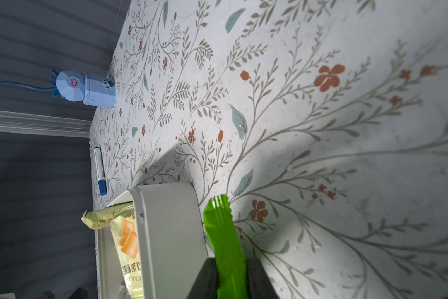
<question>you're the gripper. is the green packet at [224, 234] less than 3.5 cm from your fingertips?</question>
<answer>Yes.</answer>
